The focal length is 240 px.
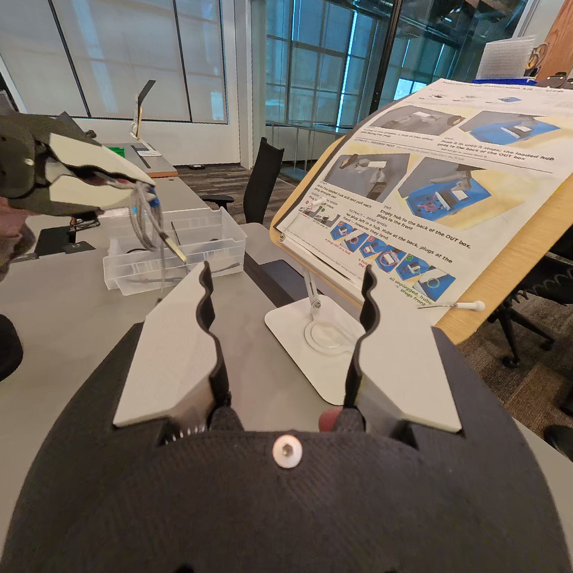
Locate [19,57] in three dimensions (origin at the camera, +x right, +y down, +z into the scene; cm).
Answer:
(-348.5, -298.9, 314.2)

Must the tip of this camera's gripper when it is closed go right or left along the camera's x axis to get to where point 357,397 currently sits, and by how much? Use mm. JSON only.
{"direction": "right", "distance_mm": 21}

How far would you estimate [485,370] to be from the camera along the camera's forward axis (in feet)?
4.569

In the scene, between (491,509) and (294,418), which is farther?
(294,418)

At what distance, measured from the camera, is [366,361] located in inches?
2.91

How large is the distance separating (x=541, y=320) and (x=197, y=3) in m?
5.989

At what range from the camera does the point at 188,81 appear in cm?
415.4

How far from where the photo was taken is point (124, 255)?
0.457 m

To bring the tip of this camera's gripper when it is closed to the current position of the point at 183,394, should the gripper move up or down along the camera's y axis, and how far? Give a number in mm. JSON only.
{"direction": "down", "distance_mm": 44}

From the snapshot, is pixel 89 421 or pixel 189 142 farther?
pixel 189 142

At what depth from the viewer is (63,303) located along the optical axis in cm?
48.2

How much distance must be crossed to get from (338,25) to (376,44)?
0.908 metres

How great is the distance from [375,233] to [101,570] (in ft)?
1.097

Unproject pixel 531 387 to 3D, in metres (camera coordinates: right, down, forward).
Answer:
(1.355, 0.558, 1.327)

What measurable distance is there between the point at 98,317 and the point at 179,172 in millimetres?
4835

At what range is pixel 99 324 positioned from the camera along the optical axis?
447 mm

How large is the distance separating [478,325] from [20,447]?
0.527m

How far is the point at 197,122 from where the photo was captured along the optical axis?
452.0cm

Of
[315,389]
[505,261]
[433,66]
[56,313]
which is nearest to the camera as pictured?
[505,261]

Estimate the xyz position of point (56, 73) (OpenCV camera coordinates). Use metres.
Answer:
(-3.222, -2.975, 3.364)

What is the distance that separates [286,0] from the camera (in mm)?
4061

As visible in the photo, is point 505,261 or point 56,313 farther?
point 56,313

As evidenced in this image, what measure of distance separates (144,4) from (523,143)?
5.539 metres

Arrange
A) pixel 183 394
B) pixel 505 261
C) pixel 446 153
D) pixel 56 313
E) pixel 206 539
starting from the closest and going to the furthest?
pixel 206 539 < pixel 183 394 < pixel 505 261 < pixel 446 153 < pixel 56 313

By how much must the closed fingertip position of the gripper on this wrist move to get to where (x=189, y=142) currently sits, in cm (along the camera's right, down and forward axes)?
(-185.5, -272.1, 442.4)

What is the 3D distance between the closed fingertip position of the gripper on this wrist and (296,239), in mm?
238

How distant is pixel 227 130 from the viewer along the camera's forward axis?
15.844 ft
